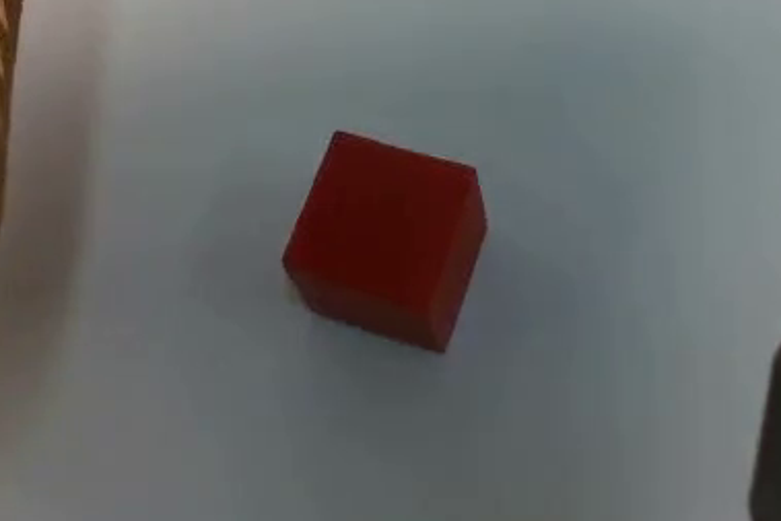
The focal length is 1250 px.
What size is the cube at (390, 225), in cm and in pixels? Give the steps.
Real size ≈ 6.3 cm
Edges: (357, 326), (415, 152)
Size in the image = √((415 − 357)² + (326 − 152)²) = 183 px
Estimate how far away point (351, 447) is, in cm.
41.3
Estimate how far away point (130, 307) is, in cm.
45.0
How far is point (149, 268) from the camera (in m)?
0.456
